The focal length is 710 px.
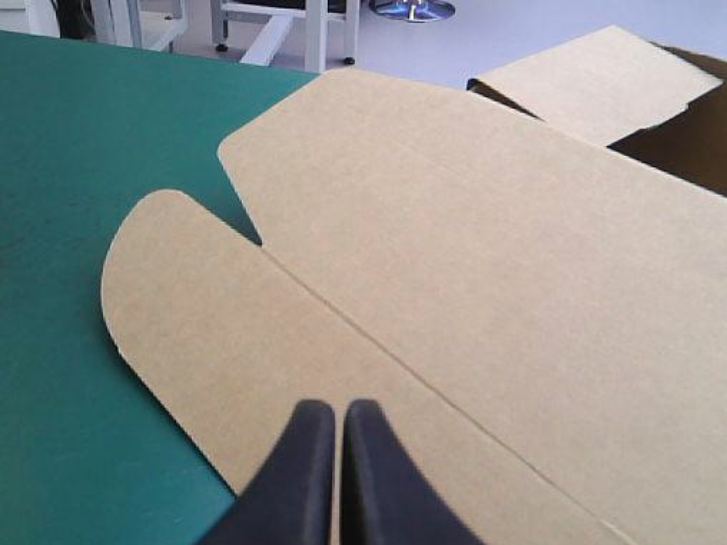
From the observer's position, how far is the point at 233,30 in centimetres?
285.0

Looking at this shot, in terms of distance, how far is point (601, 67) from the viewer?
0.527 meters

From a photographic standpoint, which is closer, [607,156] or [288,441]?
[288,441]

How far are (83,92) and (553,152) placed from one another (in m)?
0.452

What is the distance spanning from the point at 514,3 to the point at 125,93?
9.875 feet

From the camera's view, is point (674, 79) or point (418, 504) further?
point (674, 79)

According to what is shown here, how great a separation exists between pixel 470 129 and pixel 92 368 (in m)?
0.267

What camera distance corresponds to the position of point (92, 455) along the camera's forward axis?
33.3 centimetres

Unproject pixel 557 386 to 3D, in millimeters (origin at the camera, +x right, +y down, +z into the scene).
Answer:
(89, 53, 332)

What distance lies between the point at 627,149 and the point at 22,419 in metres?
0.512

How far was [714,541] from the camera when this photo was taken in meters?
0.282

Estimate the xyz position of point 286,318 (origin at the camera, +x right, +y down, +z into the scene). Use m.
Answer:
(-0.041, 0.025, 0.380)

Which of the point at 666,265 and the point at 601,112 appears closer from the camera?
the point at 666,265

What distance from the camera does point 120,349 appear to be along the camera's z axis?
38.5cm

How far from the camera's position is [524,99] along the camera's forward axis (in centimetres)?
47.5

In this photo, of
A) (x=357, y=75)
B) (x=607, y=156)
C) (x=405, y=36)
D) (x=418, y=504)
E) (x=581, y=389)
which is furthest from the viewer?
(x=405, y=36)

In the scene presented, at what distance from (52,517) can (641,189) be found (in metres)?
0.335

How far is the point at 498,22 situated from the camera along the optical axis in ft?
10.180

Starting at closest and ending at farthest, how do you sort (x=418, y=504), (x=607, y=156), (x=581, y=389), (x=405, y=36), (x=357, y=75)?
(x=418, y=504)
(x=581, y=389)
(x=607, y=156)
(x=357, y=75)
(x=405, y=36)

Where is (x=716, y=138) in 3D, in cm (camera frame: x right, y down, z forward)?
(27.4, -10.5, 56.8)

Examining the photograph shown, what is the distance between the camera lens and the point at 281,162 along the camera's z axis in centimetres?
46.0

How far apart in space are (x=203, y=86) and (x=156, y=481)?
46.4cm

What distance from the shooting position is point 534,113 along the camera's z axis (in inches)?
18.26
